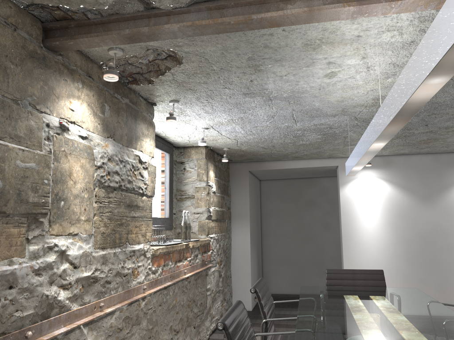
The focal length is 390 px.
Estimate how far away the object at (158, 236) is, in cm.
327.5
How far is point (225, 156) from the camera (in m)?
4.736
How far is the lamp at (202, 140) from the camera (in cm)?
376.2
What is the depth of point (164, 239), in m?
3.445
